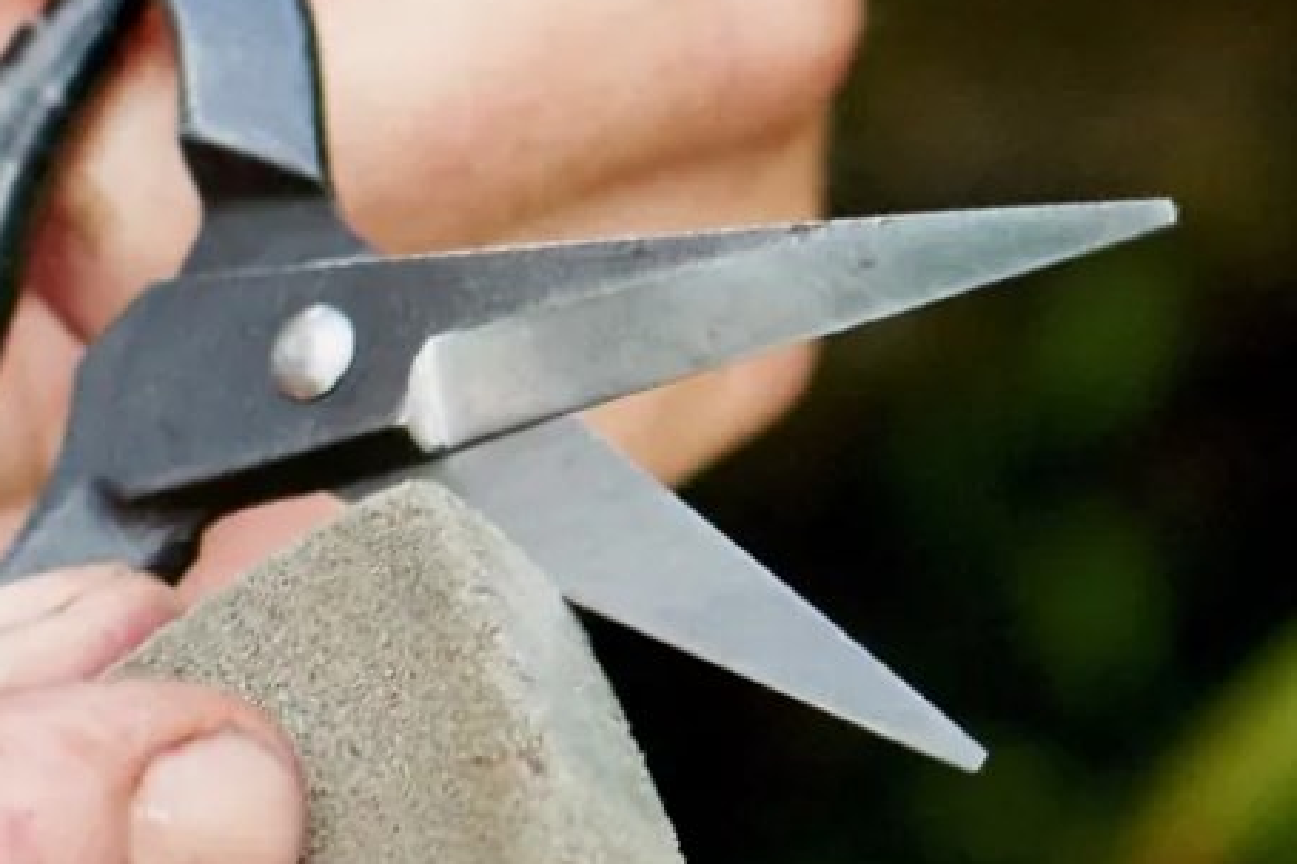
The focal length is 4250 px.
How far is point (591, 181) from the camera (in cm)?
36.1
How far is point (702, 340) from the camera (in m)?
0.282
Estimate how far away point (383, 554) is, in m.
0.272
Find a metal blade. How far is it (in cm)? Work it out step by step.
Position in the image: (736, 309)
Edge pixels: (406, 400), (1164, 201)
Apparent size = sqrt((1164 - 406)**2 + (400 - 201)**2) = 784 px
True size ~ 5.2 cm
Distance from the camera = focal length * true size / apparent size = 4250 * 5.2 / 784 = 28.2 cm
